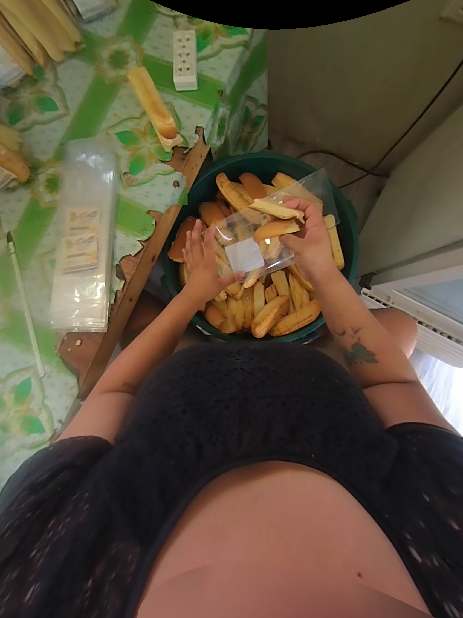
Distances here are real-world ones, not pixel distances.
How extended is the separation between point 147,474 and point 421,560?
0.566ft

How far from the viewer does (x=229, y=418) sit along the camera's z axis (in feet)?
0.607

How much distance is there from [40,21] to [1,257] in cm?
44.4

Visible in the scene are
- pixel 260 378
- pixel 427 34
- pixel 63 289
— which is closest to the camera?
pixel 260 378

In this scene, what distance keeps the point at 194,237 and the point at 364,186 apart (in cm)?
94.0

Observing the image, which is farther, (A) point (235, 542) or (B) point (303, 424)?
(B) point (303, 424)

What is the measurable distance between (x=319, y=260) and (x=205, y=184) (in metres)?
0.394

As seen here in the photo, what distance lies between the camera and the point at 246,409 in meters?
0.192

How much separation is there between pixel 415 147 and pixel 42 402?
1338mm

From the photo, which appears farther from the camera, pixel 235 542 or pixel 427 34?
pixel 427 34

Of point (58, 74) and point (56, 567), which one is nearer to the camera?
point (56, 567)

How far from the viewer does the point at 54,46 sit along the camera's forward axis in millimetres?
441

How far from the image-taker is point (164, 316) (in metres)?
0.367

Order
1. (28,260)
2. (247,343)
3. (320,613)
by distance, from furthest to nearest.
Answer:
(28,260) > (247,343) > (320,613)

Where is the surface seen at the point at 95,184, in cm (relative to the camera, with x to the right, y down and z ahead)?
(-26.9, -24.6, 43.3)

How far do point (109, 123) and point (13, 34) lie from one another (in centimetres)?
20.5

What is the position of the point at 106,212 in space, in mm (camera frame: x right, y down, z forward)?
(-243, -187, 425)

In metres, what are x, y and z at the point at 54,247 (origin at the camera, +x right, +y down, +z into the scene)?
(-0.350, -0.122, 0.433)

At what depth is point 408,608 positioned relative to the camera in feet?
0.344

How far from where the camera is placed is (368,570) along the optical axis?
4.90 inches

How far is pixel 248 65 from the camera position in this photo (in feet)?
1.562

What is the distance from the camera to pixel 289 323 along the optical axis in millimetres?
510

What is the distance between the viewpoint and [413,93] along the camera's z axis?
0.688 meters
